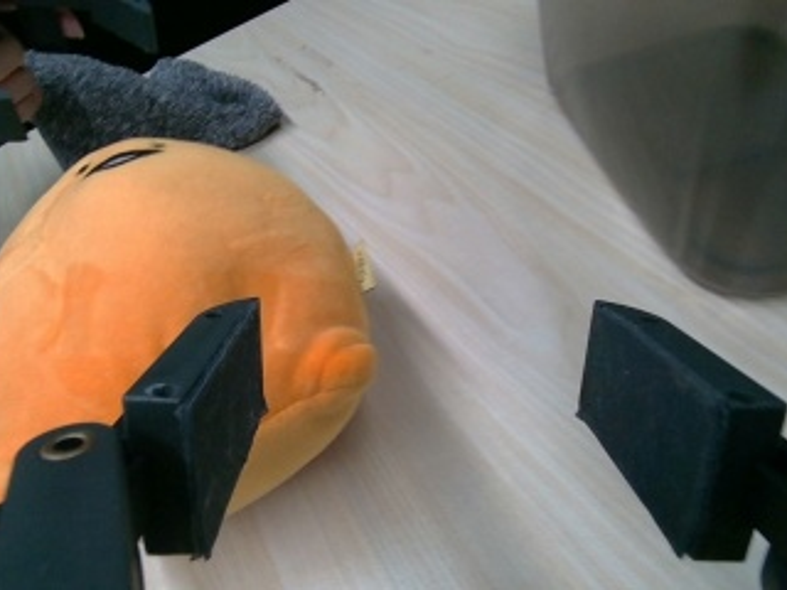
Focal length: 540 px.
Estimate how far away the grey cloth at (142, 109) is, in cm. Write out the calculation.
Physical size ≈ 15.4 cm
Edge pixels: (40, 109), (279, 109)
Apparent size = 279 - 40 = 239 px
Depth = focal length × physical size / apparent size = 540 × 15.4 / 239 = 34.8 cm
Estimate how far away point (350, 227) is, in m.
0.287
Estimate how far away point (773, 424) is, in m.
0.066
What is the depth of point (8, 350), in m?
0.141
